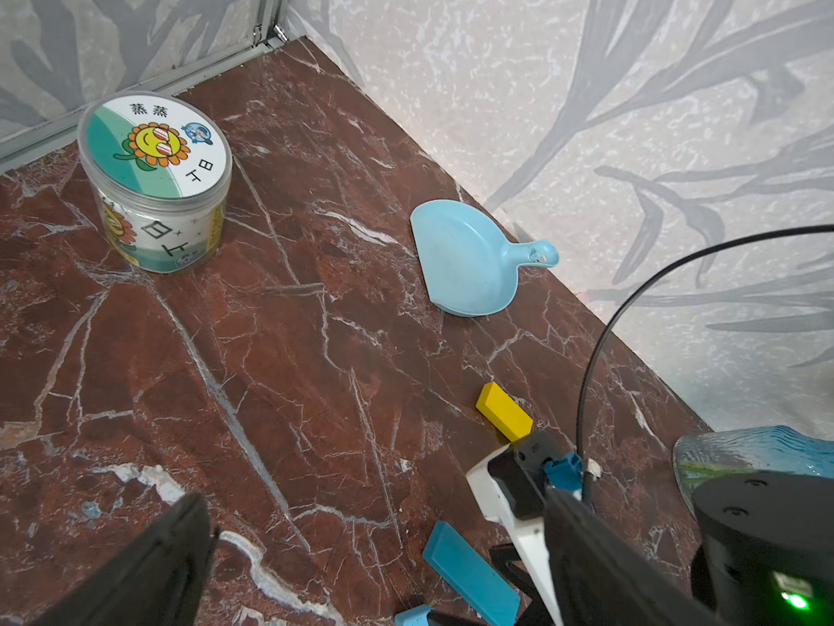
**Question:** How far forward is the pale-blue dustpan seen at x=468, y=259, measured from the fingertips along where the gripper points (inches)?
**Answer:** 14 in.

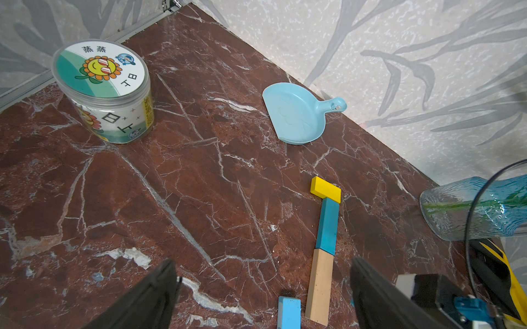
**Question:** How far forward is the short yellow block seen at x=322, y=189, measured from the fingertips along where the gripper points (inches)?
**Answer:** 9 in.

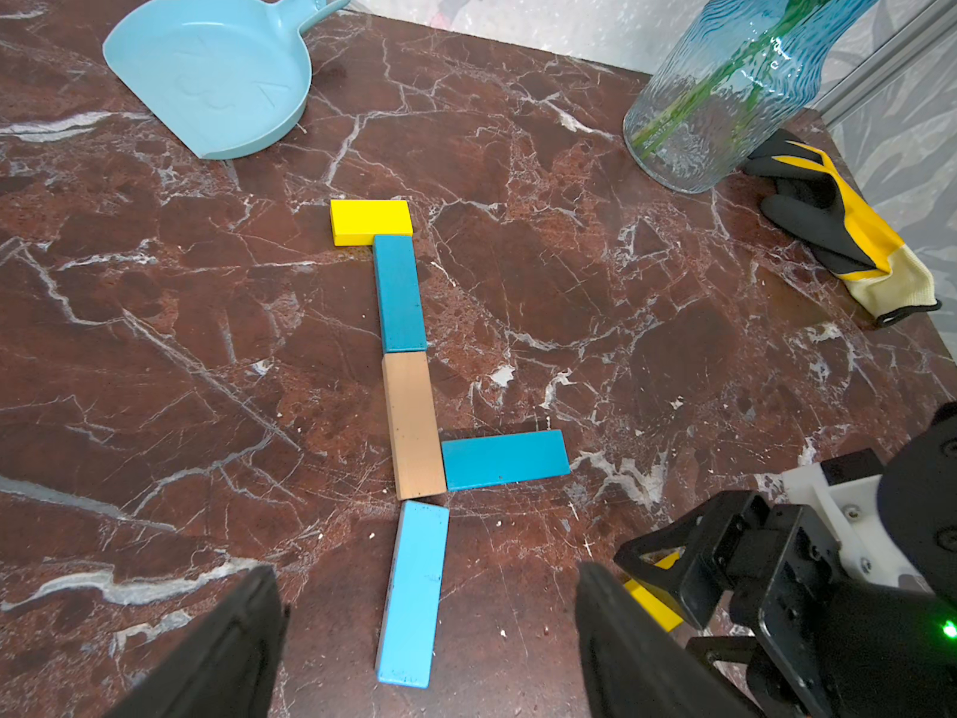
**Question:** How far forward is the light-blue block seen at x=418, y=554, measured from the fingertips along where the gripper points (inches)?
**Answer:** 4 in.

